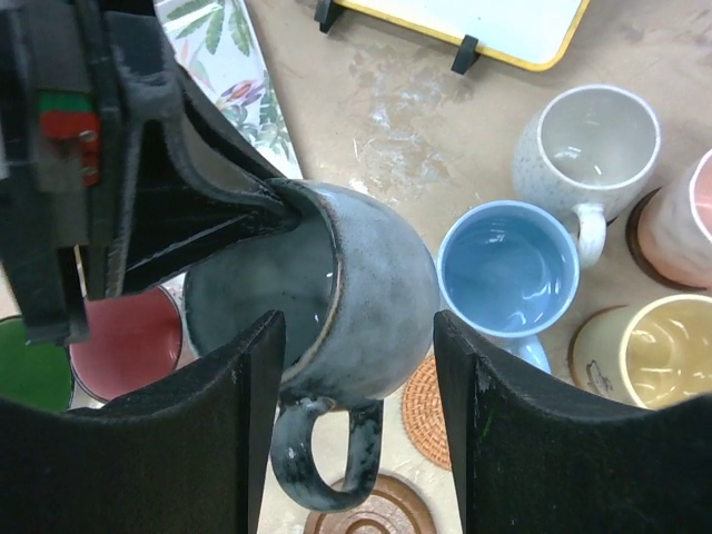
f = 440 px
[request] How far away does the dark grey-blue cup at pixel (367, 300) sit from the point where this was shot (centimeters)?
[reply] 14.7
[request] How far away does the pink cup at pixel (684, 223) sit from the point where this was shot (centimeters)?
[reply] 27.6
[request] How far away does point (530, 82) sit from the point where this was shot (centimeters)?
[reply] 40.0
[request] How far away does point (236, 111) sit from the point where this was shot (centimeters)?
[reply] 44.2
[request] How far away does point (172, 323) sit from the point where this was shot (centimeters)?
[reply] 28.7
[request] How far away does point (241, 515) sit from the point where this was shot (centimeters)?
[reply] 9.6
